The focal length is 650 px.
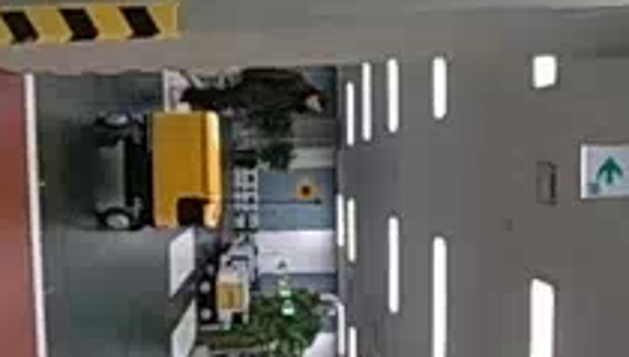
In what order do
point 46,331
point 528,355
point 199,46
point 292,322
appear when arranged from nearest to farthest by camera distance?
point 199,46
point 46,331
point 528,355
point 292,322

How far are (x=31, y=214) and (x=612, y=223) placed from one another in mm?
2726

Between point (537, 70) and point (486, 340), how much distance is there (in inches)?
83.95

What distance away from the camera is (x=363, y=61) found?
2.680m

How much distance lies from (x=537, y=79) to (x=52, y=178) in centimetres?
283.5

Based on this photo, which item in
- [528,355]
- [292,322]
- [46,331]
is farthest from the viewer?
[292,322]

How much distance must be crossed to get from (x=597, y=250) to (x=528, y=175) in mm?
951

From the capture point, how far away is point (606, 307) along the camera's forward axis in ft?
10.924

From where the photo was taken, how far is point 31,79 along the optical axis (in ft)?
9.342

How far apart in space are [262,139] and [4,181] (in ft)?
28.031

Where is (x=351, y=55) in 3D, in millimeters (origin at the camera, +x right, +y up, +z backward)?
(133, 468, -2569)

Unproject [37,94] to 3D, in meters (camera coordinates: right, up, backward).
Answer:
(-1.305, 0.398, -2.938)

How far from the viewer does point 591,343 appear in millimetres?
3454

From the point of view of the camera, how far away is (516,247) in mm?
4518

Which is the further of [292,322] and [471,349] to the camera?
[292,322]

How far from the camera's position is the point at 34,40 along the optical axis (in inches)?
76.98

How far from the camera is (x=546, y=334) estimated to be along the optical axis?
3.957 m

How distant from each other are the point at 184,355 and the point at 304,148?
4.826 metres

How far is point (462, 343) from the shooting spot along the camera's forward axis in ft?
18.870

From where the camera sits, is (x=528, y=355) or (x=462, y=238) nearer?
(x=528, y=355)

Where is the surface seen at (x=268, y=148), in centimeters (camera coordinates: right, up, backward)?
(-81.7, 49.4, -1101.3)

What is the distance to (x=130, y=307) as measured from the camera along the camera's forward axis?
4.790 metres

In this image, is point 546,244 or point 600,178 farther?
point 546,244
